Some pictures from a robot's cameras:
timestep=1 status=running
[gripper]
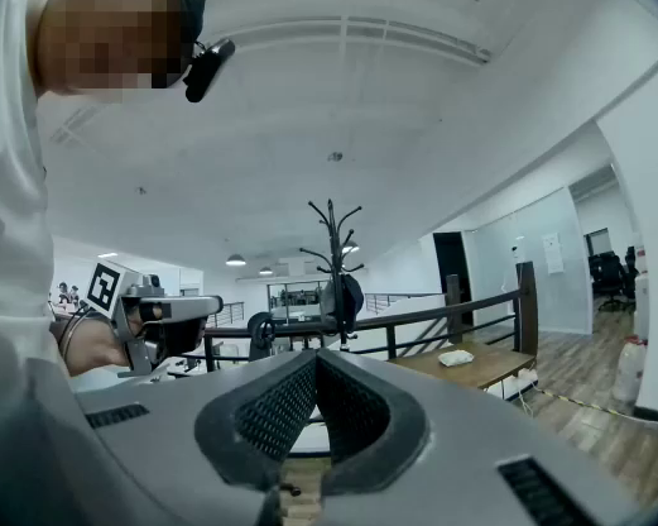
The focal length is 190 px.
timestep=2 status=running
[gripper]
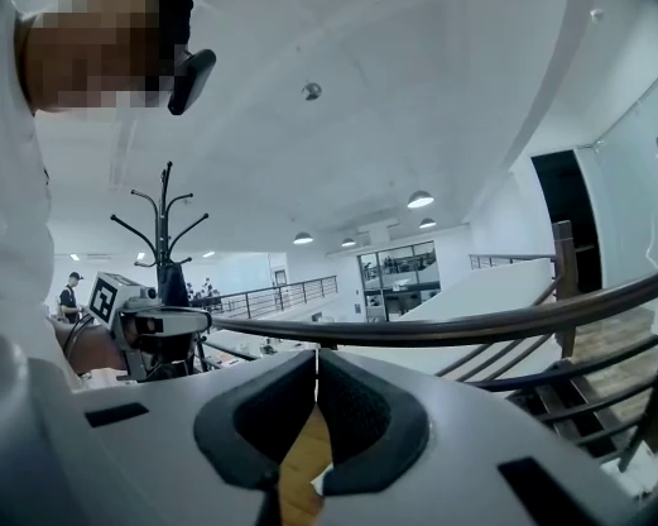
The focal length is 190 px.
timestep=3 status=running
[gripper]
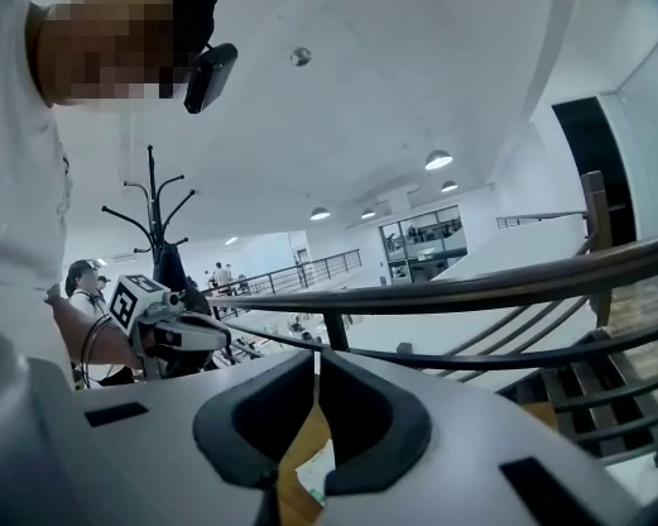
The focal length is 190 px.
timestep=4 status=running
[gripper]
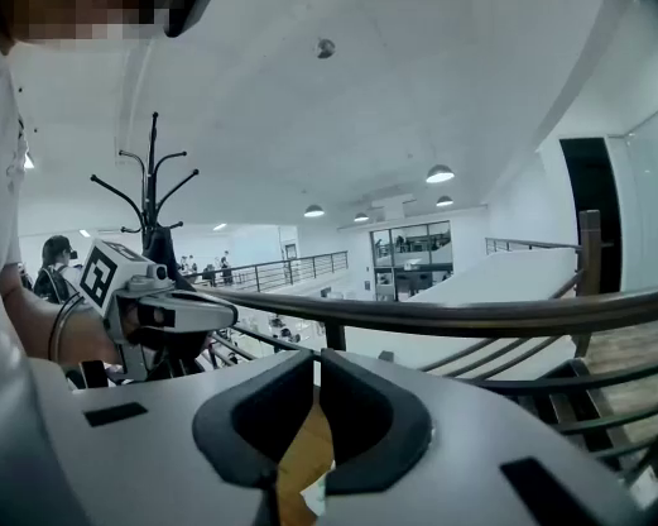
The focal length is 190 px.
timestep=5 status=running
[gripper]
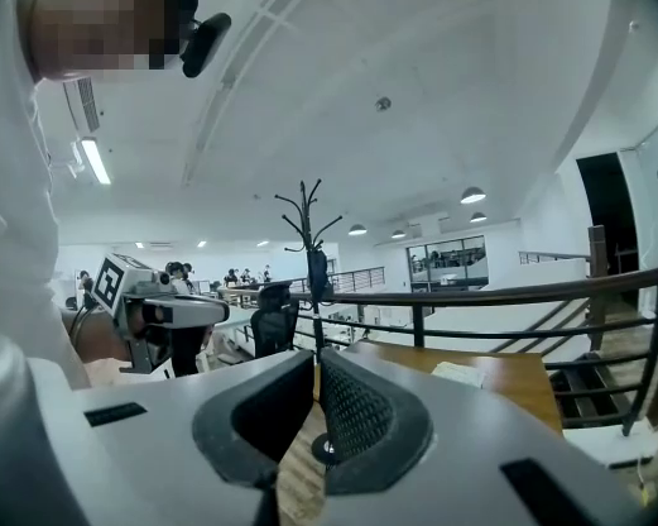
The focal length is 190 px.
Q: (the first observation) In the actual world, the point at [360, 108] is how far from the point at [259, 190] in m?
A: 2.48
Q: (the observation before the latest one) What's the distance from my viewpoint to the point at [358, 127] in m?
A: 3.15
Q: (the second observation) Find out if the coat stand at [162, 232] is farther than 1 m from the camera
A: no
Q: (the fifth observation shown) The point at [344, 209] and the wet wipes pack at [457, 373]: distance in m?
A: 5.85
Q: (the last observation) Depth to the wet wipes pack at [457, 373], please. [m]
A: 0.59
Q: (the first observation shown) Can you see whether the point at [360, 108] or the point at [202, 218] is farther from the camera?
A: point at [202, 218]
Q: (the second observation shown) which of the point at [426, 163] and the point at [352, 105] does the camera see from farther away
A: point at [426, 163]
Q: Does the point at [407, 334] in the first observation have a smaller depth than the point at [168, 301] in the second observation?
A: no
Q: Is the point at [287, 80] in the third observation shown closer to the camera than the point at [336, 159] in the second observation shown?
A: yes
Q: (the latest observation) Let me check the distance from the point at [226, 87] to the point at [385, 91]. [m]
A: 2.14
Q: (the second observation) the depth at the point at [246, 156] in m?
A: 2.96
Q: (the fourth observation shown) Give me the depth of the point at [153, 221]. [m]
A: 0.49
